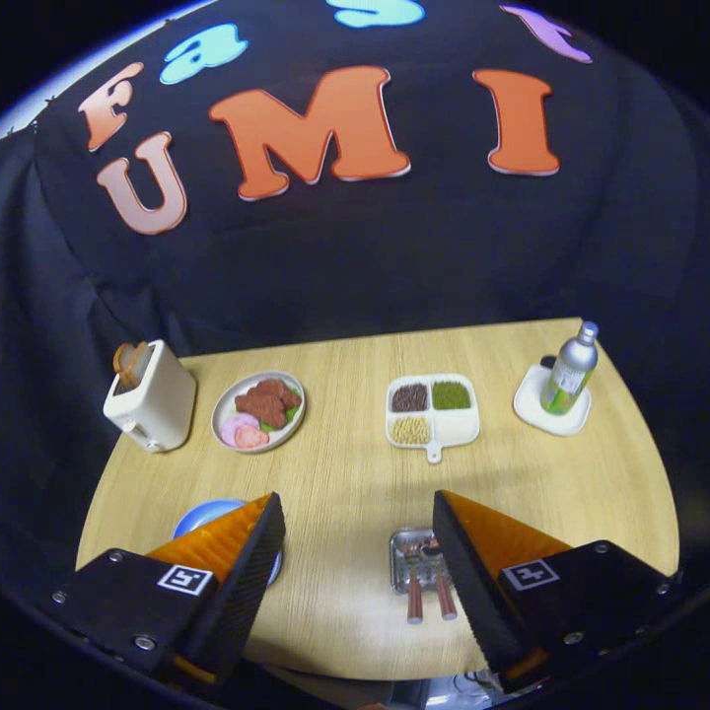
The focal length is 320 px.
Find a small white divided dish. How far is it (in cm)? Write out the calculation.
Pixel: (452, 422)
Edge pixels: (385, 418), (478, 418)
Apparent span = 478 − 385 = 93 px
Physical span ≈ 15.8 cm
Depth = focal length × physical span ÷ apparent span = 320 × 15.8 ÷ 93 = 54.4 cm
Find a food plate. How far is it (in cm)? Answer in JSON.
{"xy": [228, 420], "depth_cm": 59.8}
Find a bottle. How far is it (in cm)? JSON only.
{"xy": [579, 356], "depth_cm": 36.6}
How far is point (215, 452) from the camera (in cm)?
56.3
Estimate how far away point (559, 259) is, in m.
0.57
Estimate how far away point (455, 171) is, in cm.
45.9
